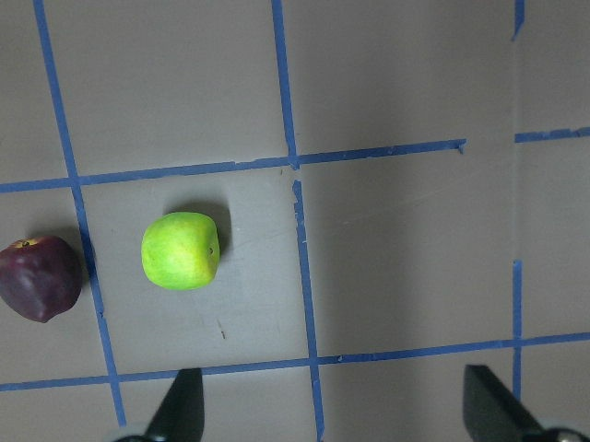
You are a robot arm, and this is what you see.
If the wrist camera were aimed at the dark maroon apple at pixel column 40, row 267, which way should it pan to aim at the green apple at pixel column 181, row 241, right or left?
right

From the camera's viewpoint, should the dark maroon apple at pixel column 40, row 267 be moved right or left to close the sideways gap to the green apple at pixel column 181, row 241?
right

